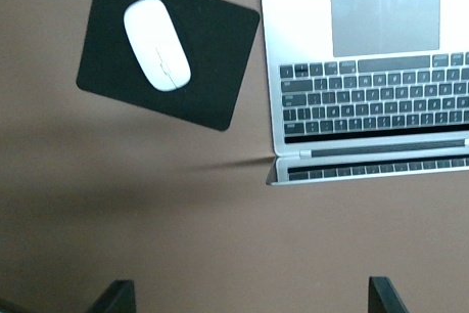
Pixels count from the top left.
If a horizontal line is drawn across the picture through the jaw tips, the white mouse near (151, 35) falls above it.
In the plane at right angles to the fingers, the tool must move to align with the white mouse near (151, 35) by 14.4 cm left and 15.7 cm up.
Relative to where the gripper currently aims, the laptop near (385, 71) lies 14.6 cm right and 11.6 cm up.
